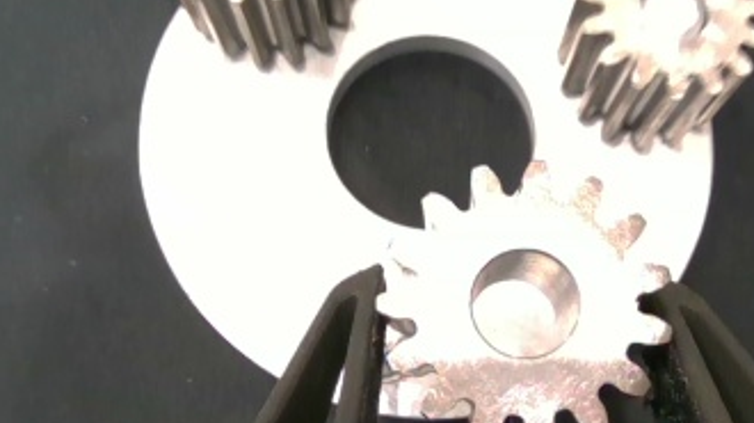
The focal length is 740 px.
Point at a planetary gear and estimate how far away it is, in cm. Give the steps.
Position in the image: (512, 284)
Edges: (380, 307), (638, 307)
Size in the image = 638 - 380 = 258 px
Actual size ≈ 3.7 cm
Depth = focal length · actual size / size in the image = 740 · 3.7 / 258 = 10.6 cm
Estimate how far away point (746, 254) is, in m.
0.189
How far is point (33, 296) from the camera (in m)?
0.172
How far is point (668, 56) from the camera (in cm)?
15.6
